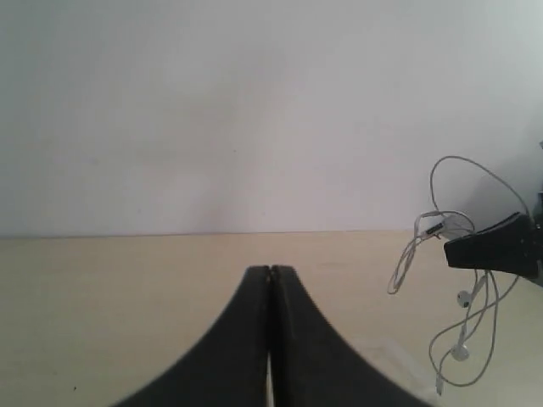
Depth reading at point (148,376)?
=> Roughly 16.3 in.
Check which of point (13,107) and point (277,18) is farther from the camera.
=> Point (277,18).
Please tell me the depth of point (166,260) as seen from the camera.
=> Roughly 25.4 in.
